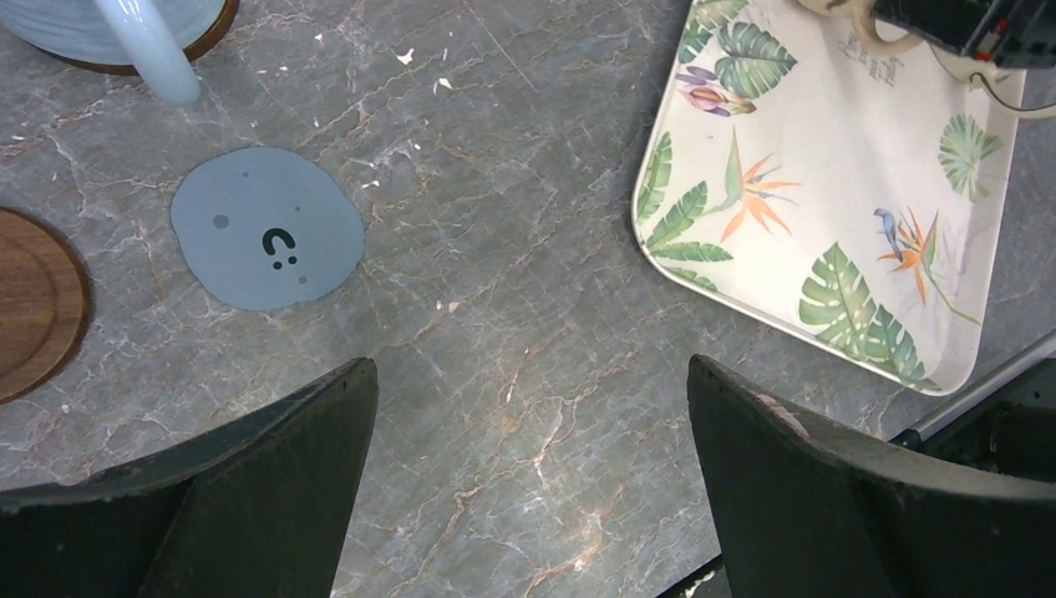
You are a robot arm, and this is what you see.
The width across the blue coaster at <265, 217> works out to 8.2 cm.
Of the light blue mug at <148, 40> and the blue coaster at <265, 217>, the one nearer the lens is the light blue mug.
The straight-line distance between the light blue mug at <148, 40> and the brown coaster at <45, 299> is 12.9 cm.
